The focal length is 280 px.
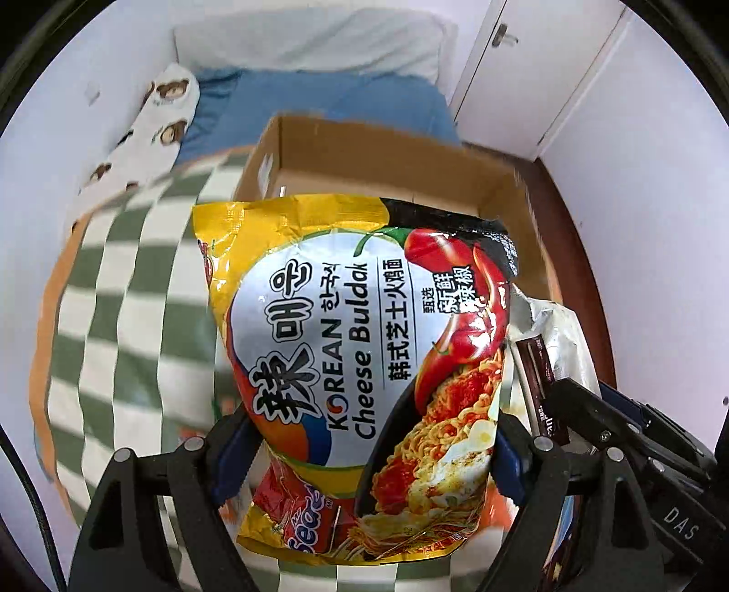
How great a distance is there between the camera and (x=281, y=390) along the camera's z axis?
0.242ft

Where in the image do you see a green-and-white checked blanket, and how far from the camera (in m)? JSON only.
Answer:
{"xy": [128, 319], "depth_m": 0.196}

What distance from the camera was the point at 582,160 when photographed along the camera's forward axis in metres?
1.309

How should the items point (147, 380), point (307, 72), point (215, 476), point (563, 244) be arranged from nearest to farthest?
1. point (215, 476)
2. point (147, 380)
3. point (307, 72)
4. point (563, 244)

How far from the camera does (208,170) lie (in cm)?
27.8

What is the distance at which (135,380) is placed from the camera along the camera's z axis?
18.5 centimetres

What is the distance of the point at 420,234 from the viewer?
7.9 centimetres

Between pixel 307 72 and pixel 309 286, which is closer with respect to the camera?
pixel 309 286

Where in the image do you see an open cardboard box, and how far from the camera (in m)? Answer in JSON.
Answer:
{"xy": [515, 214], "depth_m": 0.304}

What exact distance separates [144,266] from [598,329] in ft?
6.526

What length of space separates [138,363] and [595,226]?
217.4cm

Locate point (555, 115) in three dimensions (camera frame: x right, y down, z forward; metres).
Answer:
(1.328, -1.361, 1.264)

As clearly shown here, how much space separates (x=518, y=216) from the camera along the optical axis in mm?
306

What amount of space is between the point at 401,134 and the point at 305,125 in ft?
0.287

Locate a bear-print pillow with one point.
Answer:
(155, 123)

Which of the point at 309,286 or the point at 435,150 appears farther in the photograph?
the point at 435,150

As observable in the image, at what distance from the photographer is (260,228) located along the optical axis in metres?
0.080

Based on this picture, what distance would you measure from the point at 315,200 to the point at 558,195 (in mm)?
2345

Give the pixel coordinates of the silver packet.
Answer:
[556, 333]

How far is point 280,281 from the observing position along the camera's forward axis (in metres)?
0.076

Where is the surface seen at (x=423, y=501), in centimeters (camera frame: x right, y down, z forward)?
(1.7, 6.0, 7.1)
